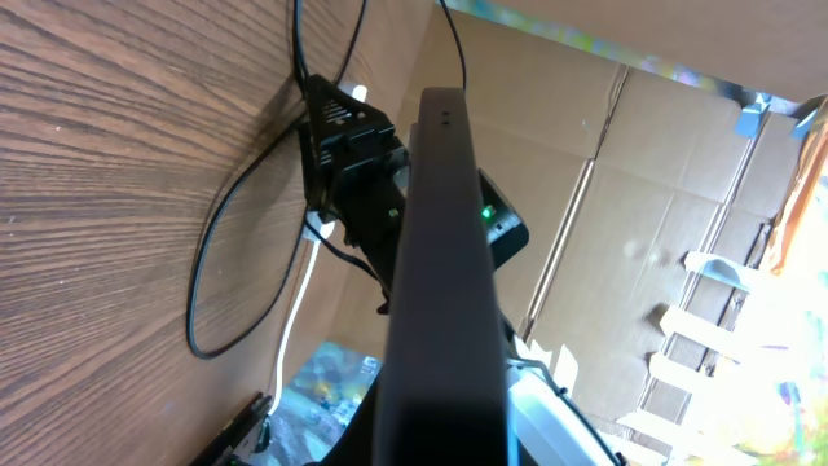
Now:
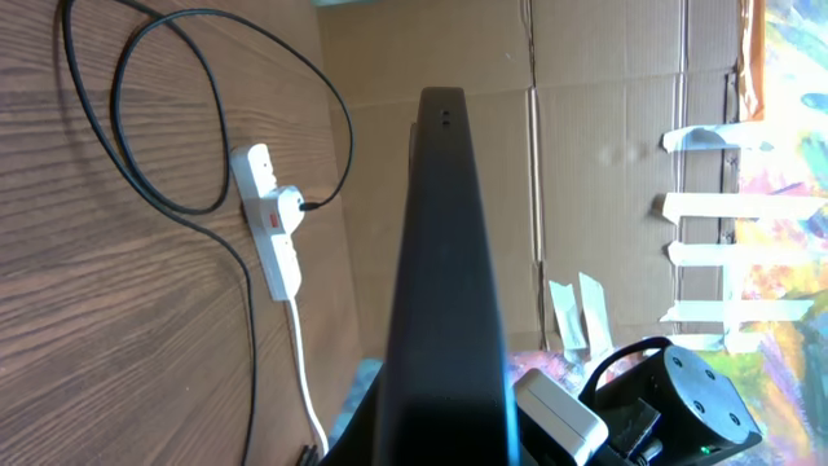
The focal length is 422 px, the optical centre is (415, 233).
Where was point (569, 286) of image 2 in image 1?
[549, 353]
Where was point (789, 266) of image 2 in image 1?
[751, 419]
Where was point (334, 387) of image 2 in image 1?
[299, 352]
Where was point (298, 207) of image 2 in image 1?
hidden
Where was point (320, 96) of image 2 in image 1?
[404, 80]
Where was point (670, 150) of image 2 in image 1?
[688, 269]
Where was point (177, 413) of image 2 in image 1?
[203, 290]
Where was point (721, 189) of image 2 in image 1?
[718, 322]
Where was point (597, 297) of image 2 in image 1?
[569, 374]
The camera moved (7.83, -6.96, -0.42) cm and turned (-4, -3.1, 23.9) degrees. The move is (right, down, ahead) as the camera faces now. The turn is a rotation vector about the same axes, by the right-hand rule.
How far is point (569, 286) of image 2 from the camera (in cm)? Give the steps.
In image 1: (549, 353)
Lens distortion: small
With the camera's turn undone = (549, 353) rotated by (4, 3.1, -23.9) degrees = (604, 255)
Shift in x = 604 − 569 = 35 px
Pixels from centre = 604 − 415 = 189 px
Depth = (focal length × move right − pixels from centre × move ahead) / shift = (422 × 7.83 − 189 × (-0.42)) / 35 = (3304.26 − (-79.38)) / 35 = 3383.64 / 35 = 96.7 cm
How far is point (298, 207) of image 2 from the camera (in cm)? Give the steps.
In image 1: hidden, so can't triangulate
Estimated depth ≈ 52.5 cm
